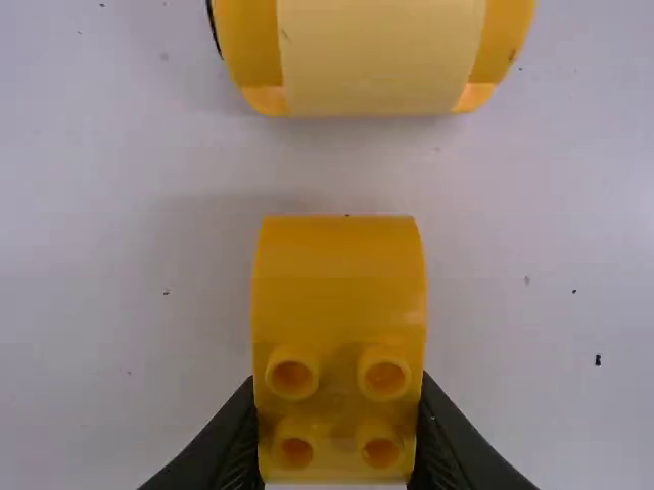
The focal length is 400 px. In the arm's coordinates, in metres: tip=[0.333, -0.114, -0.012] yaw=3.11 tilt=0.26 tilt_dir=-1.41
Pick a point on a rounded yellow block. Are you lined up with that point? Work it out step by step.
Rounded yellow block: at (300, 56)
Going straight down, the gripper lands at: (337, 393)
Gap right in the picture ≈ -0.005 m
Gap up in the picture ≈ 0.071 m
Picture right, in the arm's axes = (cos(yaw), sin(yaw)) = (cos(3.11), sin(3.11)) = (-1.000, 0.032)
Picture up, in the arm's axes = (-sin(yaw), cos(yaw)) = (-0.032, -1.000)
Move = gap right · picture right + gap up · picture up = -0.005 · (-1.000, 0.032) + 0.071 · (-0.032, -1.000) = (0.003, -0.071) m
Target = tip + move = (0.333, -0.114) + (0.003, -0.071) = (0.336, -0.185) m
Distance to move = √(0.003² + (-0.071)²) = 0.071 m
Lined up (within 0.02 m)? 0.071 ≥ 0.02, so no
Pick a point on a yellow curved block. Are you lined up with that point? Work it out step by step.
Yellow curved block: at (339, 283)
Going straight down, the gripper lands at: (337, 393)
Gap right in the picture ≈ 0.001 m
Gap up in the picture ≈ 0.031 m
Picture right, in the arm's axes = (cos(yaw), sin(yaw)) = (cos(3.11), sin(3.11)) = (-1.000, 0.032)
Picture up, in the arm's axes = (-sin(yaw), cos(yaw)) = (-0.032, -1.000)
Move = gap right · picture right + gap up · picture up = 0.001 · (-1.000, 0.032) + 0.031 · (-0.032, -1.000) = (-0.002, -0.031) m
Target = tip + move = (0.333, -0.114) + (-0.002, -0.031) = (0.331, -0.145) m
Distance to move = √((-0.002)² + (-0.031)²) = 0.031 m
Lined up (within 0.02 m)? 0.031 ≥ 0.02, so no
